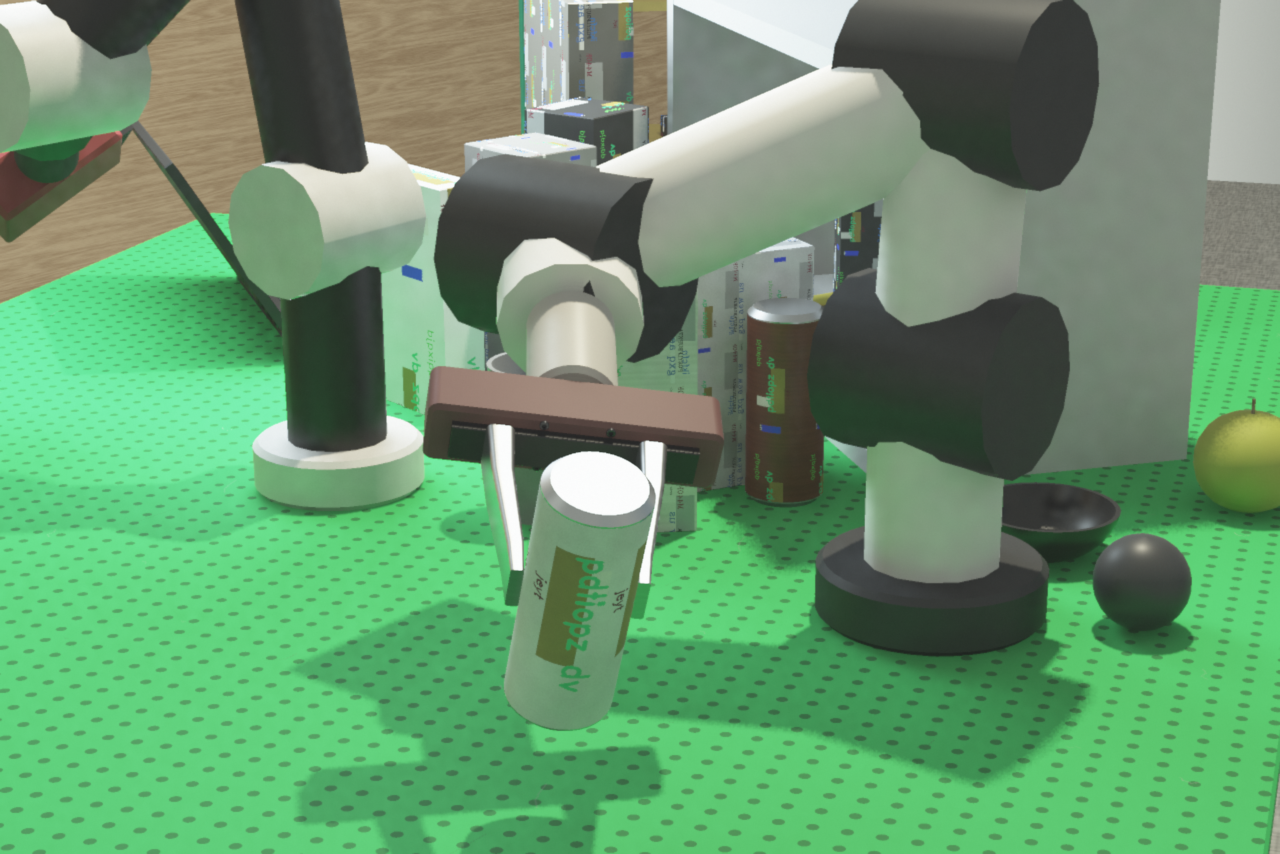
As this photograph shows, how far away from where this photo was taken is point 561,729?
107.2cm

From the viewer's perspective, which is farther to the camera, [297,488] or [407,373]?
[407,373]

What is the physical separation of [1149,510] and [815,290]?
55.9cm

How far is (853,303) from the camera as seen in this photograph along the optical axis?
4.216 ft

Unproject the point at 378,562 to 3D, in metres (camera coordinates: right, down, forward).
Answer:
(-0.165, 0.086, 1.426)

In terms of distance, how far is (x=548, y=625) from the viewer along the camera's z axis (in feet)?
3.40

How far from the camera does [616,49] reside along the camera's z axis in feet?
6.10

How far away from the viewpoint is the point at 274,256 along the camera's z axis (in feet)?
4.86

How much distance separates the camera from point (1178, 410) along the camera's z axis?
1601mm

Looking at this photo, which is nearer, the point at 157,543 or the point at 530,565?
the point at 530,565

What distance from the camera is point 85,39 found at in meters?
1.42

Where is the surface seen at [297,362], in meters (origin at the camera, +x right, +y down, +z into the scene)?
(-0.230, -0.043, 1.514)

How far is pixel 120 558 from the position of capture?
1.43 m

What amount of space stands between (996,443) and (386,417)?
0.48 metres

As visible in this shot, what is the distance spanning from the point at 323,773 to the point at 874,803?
0.914ft

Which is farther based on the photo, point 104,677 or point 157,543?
point 157,543

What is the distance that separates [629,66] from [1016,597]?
2.416 feet
